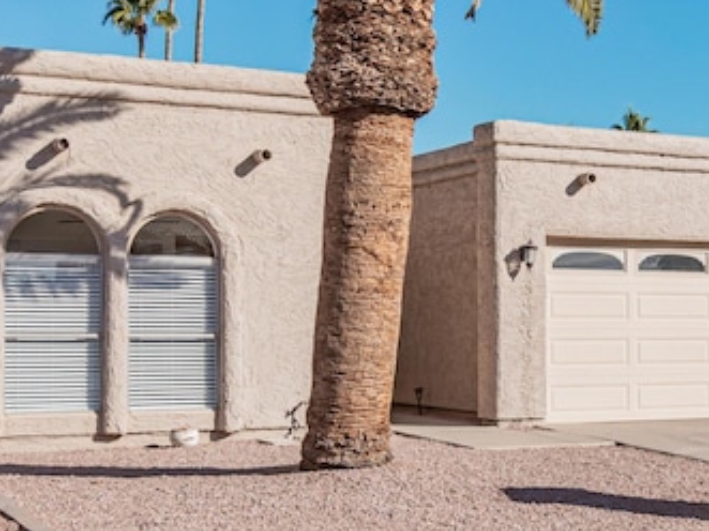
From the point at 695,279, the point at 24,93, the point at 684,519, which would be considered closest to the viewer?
the point at 684,519

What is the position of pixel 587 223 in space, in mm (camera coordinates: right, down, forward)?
(3109, -556, 16985)

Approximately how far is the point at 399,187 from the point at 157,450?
439 cm

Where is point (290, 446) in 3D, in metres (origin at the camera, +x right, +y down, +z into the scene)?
(-0.70, 1.99, 14.02)

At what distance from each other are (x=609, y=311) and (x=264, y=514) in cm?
882

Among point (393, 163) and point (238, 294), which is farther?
point (238, 294)

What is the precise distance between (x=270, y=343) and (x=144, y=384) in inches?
60.0

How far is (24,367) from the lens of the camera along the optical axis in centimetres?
1370

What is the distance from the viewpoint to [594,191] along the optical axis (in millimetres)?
17084

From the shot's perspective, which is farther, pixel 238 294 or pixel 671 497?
pixel 238 294

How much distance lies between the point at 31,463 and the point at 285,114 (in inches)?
194

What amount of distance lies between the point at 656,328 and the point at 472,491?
762 centimetres

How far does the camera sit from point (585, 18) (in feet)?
46.7

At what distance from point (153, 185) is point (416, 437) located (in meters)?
4.21

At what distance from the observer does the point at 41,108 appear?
13.8 meters

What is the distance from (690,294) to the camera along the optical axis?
17721 mm

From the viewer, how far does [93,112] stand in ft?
45.9

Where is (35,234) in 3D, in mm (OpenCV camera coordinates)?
(-3425, -332, 13810)

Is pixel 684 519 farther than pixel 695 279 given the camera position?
No

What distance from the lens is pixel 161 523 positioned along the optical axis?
9305 millimetres

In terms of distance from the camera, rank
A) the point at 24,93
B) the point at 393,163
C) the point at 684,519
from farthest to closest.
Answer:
1. the point at 24,93
2. the point at 393,163
3. the point at 684,519

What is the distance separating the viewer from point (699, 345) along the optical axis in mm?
17738

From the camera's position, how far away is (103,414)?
13922mm
